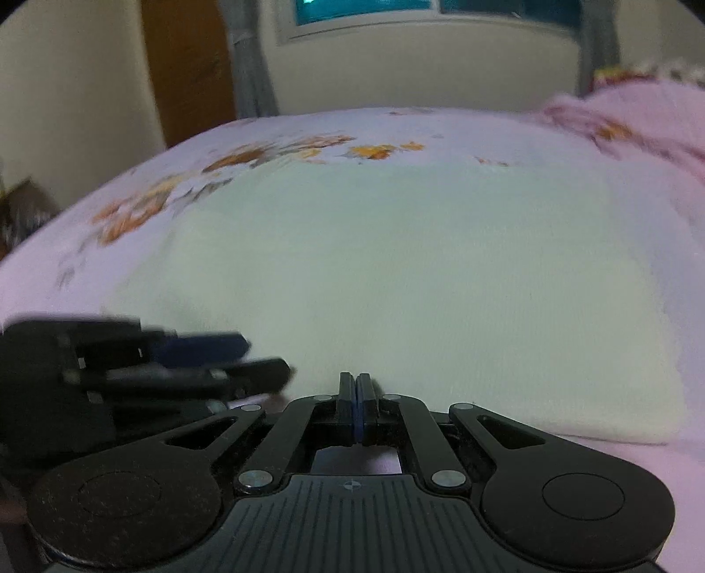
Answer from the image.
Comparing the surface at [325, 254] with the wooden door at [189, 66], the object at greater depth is the wooden door at [189, 66].
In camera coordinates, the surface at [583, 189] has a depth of 26 cm.
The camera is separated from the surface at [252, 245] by 22 cm.
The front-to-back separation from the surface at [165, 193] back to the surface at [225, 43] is 102 cm.
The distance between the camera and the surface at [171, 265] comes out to 21 cm.
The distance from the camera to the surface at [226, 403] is 11 cm.
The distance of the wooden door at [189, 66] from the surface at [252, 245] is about 231 cm.
